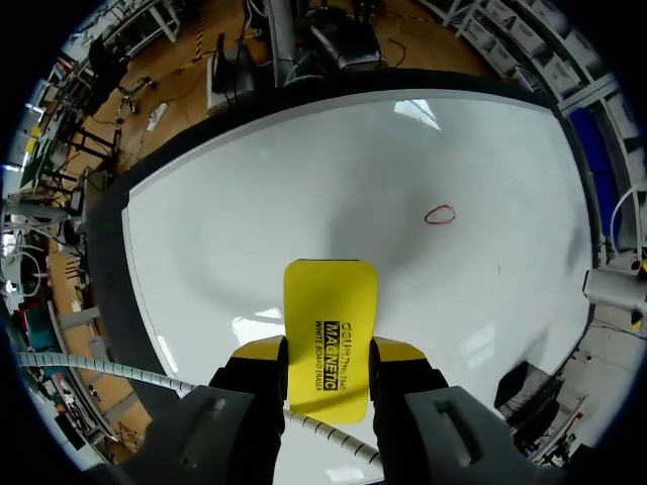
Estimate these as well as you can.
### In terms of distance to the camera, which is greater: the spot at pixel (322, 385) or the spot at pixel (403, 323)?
the spot at pixel (403, 323)

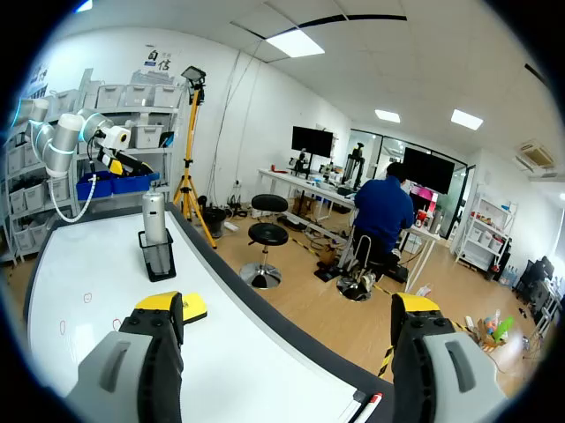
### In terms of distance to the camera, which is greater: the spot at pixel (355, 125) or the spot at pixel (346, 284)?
the spot at pixel (355, 125)

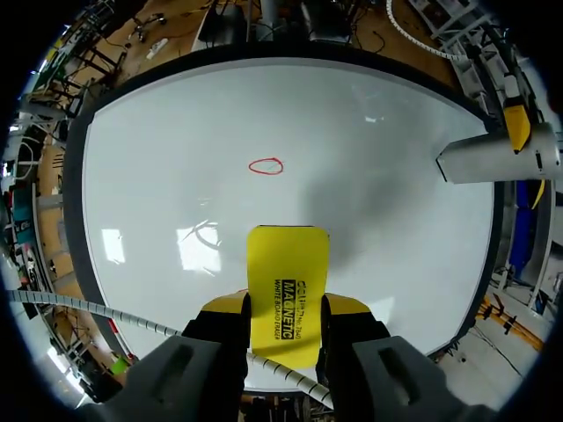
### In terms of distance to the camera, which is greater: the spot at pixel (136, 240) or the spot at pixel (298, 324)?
the spot at pixel (136, 240)

